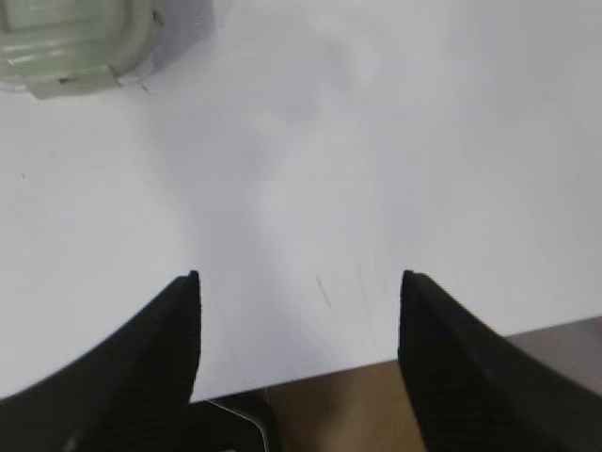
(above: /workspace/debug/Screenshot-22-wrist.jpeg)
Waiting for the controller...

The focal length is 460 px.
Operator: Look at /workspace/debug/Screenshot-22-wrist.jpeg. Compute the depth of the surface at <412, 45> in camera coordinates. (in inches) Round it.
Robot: Estimated at 13 in.
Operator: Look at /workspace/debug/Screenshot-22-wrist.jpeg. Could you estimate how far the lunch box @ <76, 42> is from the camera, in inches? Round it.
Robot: I'd estimate 10 in.
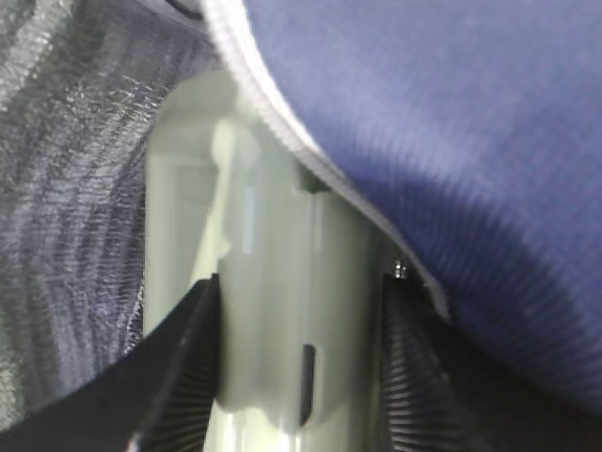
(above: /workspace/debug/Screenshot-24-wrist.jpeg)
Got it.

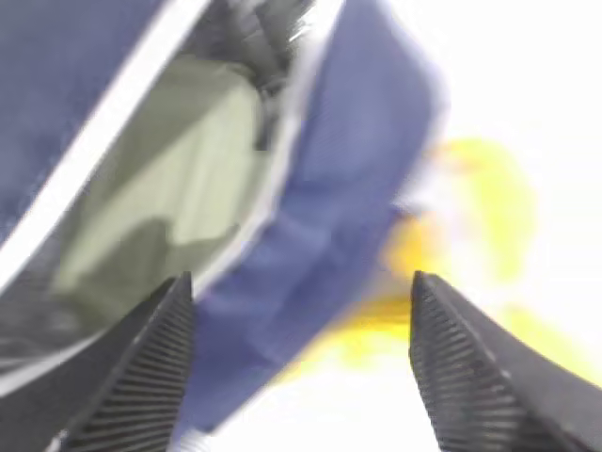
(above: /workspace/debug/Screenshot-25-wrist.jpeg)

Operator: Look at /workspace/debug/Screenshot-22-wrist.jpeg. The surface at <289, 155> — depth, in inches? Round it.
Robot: Close to 12 in.
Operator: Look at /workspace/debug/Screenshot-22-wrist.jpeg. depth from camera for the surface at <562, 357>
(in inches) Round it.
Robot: Estimated at 14 in.
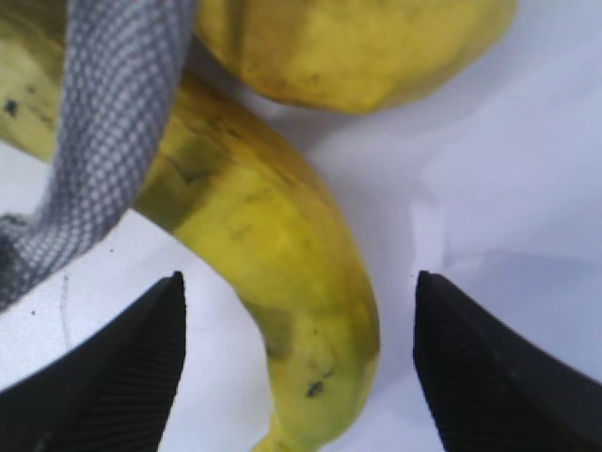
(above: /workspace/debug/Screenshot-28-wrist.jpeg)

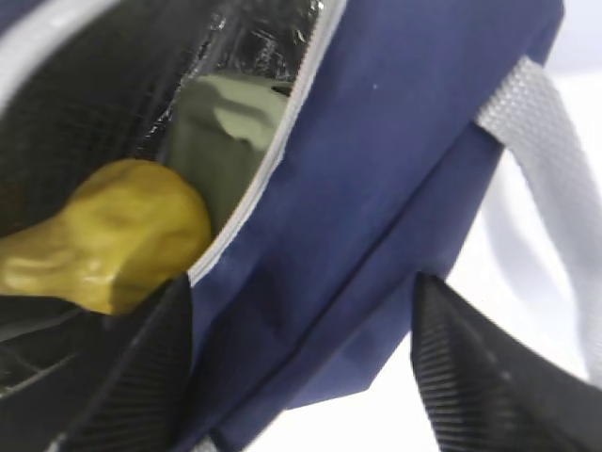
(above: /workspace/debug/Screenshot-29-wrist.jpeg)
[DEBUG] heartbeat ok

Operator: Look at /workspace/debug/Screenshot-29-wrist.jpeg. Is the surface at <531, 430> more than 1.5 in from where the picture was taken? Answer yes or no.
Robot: yes
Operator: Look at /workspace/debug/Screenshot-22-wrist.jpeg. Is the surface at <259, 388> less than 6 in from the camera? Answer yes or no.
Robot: no
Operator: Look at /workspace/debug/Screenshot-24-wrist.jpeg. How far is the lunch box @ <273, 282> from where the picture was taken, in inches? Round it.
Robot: The camera is 4 in from the lunch box @ <273, 282>.
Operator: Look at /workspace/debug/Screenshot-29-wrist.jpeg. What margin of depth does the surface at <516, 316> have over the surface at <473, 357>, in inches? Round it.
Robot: My estimate is 5 in.
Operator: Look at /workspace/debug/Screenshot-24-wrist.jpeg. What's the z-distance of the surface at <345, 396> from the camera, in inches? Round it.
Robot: The surface at <345, 396> sits about 4 in away.
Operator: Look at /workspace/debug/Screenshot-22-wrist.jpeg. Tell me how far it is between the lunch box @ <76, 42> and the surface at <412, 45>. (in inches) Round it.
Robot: Close to 8 in.
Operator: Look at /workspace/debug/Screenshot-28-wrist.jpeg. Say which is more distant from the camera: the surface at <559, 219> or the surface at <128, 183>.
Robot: That's the surface at <559, 219>.
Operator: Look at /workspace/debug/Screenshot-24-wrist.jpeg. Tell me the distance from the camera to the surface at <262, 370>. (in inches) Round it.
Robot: 4 in, roughly.
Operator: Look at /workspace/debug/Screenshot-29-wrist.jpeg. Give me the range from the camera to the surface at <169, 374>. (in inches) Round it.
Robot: Its depth is about 4 in.
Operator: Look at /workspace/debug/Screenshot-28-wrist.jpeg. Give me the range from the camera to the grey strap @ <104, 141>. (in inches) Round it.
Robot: 3 in.
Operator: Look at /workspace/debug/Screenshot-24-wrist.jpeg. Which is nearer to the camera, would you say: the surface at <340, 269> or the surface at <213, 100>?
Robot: Should be the surface at <340, 269>.
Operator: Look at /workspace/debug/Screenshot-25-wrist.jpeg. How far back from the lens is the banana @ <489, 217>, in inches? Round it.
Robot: Close to 8 in.
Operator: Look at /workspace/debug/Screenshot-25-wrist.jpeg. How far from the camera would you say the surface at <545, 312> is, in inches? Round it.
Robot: The camera is 8 in from the surface at <545, 312>.
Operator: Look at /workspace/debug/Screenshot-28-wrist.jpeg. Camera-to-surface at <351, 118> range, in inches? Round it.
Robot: Around 5 in.
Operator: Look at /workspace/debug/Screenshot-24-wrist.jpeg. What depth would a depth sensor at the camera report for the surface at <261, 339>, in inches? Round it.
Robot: Roughly 4 in from the viewpoint.
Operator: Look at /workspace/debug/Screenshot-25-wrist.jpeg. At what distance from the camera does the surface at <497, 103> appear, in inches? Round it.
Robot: Estimated at 8 in.
